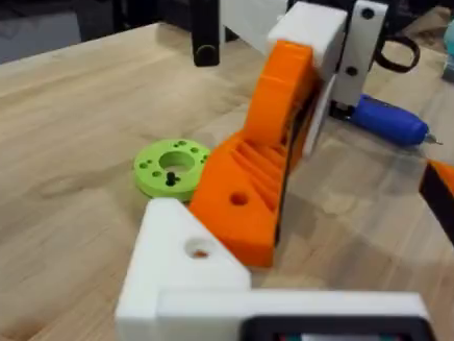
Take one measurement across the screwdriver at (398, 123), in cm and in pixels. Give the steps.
Physical span ~ 4.5 cm
Edge pixels: (391, 140), (404, 110)
Span in the image = sqrt((404 - 391)**2 + (140 - 110)**2) = 33 px
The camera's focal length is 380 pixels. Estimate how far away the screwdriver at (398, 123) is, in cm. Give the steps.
Depth = focal length * physical span / span in the image = 380 * 4.5 / 33 = 51.8 cm
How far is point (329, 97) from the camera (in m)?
0.255
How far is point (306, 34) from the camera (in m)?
0.195
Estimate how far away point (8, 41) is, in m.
1.349
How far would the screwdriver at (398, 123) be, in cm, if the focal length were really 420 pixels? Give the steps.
Depth = focal length * physical span / span in the image = 420 * 4.5 / 33 = 57.3 cm
